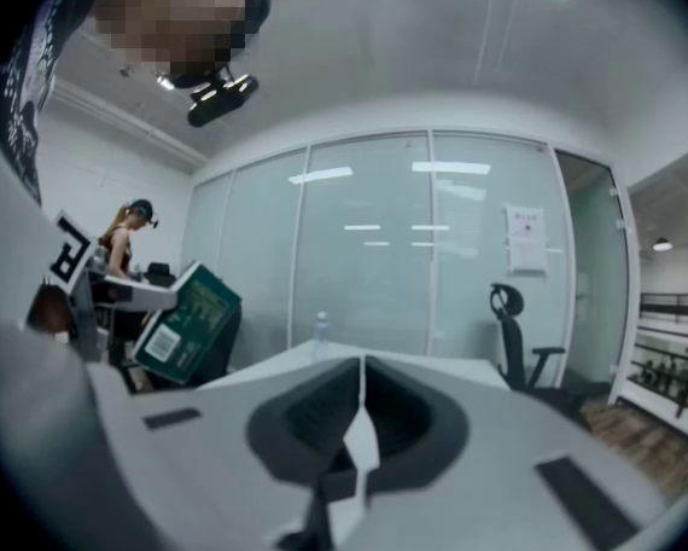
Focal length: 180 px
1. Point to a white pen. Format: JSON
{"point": null}
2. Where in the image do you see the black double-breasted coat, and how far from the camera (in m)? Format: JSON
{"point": null, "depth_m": null}
